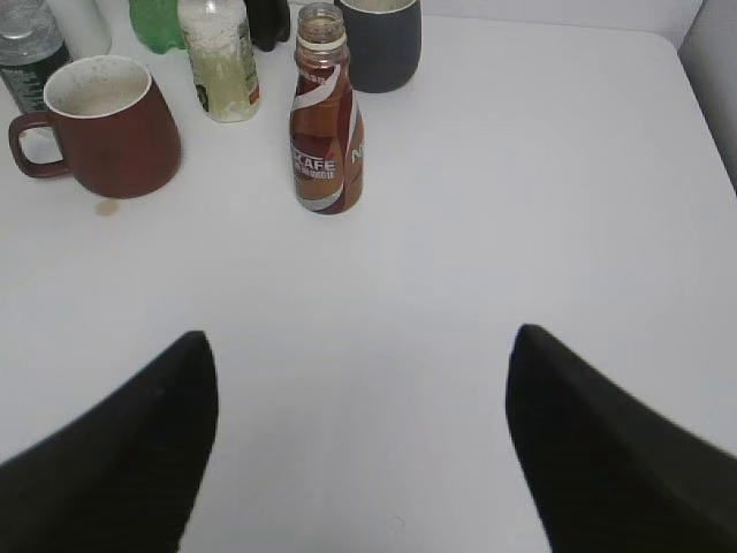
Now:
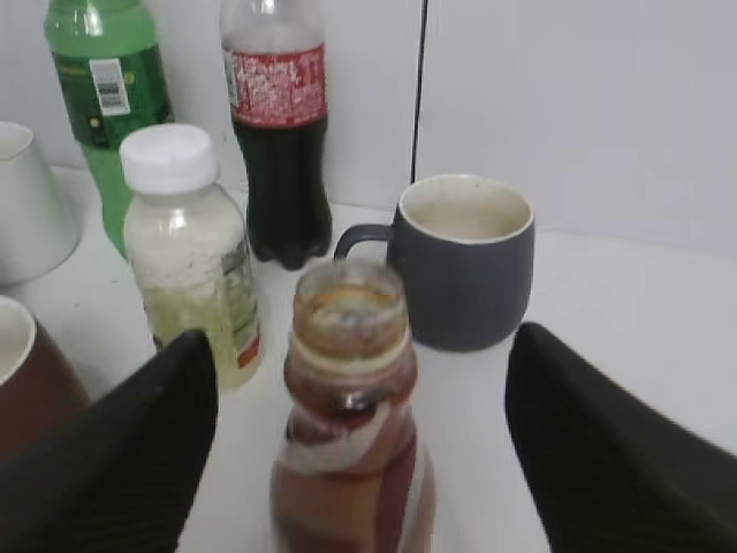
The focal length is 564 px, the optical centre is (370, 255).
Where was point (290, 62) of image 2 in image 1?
out of view
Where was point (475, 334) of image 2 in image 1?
[388, 78]
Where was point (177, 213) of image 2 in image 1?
[210, 1]
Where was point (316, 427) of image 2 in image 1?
[310, 81]
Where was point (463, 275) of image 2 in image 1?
[378, 37]
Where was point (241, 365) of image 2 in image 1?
[251, 102]
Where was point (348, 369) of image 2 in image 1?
[322, 47]
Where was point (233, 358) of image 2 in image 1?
[247, 96]
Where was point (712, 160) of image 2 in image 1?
out of view
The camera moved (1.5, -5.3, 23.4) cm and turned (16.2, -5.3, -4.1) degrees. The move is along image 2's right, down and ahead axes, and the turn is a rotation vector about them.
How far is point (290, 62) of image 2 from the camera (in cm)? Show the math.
Match in image 1: out of view, so can't triangulate
Depth by eye: about 31.5 cm
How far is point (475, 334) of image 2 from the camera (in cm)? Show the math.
Match in image 1: (388, 78)
Lens distortion: small
With the camera's turn undone = (388, 78) rotated by (-16.2, 5.3, 4.1) degrees = (445, 246)
Shift in y = 246 - 334 = -88 px
Pixels from centre = 246 - 255 = -9 px
Depth = (focal length * move down - pixels from centre * move ahead) / shift = (564 * (-5.3) - (-9) * 23.4) / (-88) = (-2989.2 - (-210.6)) / (-88) = -2778.6 / (-88) = 31.6 cm
